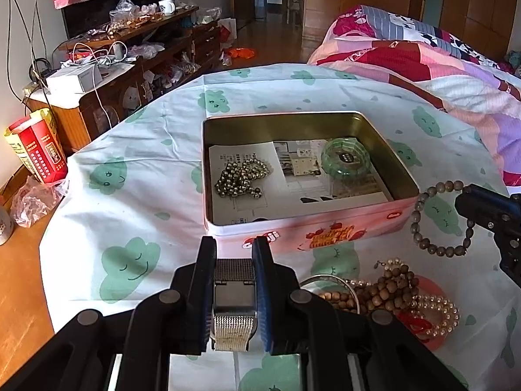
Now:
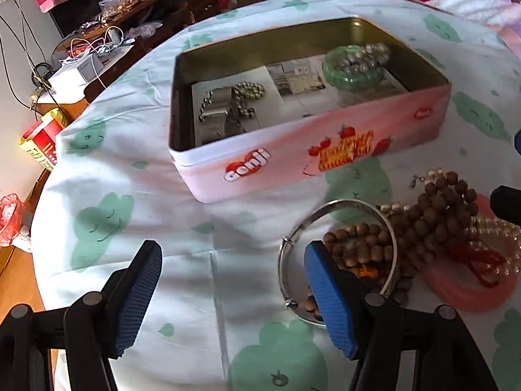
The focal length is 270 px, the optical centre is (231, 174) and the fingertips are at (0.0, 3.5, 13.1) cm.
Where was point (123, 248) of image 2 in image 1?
[153, 287]
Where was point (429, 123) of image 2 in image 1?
[397, 221]
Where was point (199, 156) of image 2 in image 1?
[229, 230]
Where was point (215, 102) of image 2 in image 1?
[232, 176]
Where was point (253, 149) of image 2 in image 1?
[269, 231]
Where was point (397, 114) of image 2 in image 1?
[374, 215]
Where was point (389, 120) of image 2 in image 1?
[367, 219]
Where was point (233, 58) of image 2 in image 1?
[247, 130]
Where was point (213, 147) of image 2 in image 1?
[240, 226]
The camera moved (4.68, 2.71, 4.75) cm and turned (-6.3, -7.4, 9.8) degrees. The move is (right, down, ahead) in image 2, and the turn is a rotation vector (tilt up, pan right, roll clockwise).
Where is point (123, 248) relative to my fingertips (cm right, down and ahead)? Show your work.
Match in image 1: (153, 287)
Lens distortion: large, but it has little effect on this depth
With the camera's turn undone = (153, 287) rotated by (6.3, 7.4, -9.8) degrees = (208, 259)
Disparity in x = 208 − 123 = 85 px
Pixels from centre = 208 − 231 = -23 px
Depth = (focal length × move right − pixels from centre × move ahead) ÷ disparity = (270 × 4.68 − (-23) × 4.75) ÷ 85 = (1263.6 − (-109.25)) ÷ 85 = 1372.85 ÷ 85 = 16.2 cm
Right of the camera ≈ -7.1 cm
Down from the camera ≈ 4.8 cm
From the fingertips = (right, down, depth) − fingertips = (-7.1, 4.8, 16.2) − (0.0, 3.5, 13.1) = (-7.1, 1.3, 3.1) cm
Would the fingertips close on that exact spot? no
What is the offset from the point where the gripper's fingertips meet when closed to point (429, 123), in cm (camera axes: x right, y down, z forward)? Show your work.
Match in image 1: (397, 221)
Lens distortion: too large to triangulate
Estimated depth ≈ 15.0 cm
Right of the camera ≈ 14.0 cm
Down from the camera ≈ -3.6 cm
From the fingertips = (right, down, depth) − fingertips = (14.0, -3.6, 15.0) − (0.0, 3.5, 13.1) = (14.0, -7.1, 1.9) cm
Would the fingertips close on that exact spot? no
